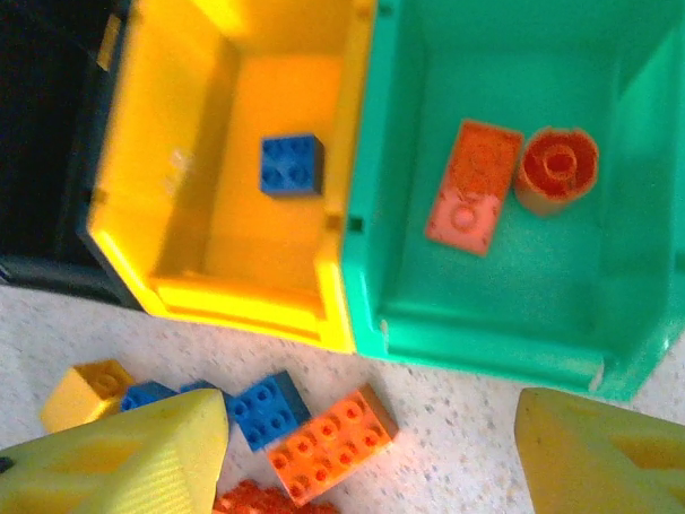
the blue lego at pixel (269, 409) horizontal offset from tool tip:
2.1 in left
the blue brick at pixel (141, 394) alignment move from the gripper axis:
5.2 in left, 4.7 in down
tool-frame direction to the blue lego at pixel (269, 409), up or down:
Down
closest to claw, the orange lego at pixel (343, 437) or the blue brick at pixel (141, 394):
The orange lego
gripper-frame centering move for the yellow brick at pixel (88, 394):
6.3 in left, 4.5 in down
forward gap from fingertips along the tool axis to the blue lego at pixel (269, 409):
4.1 in
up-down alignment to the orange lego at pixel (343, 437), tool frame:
4.5 in down
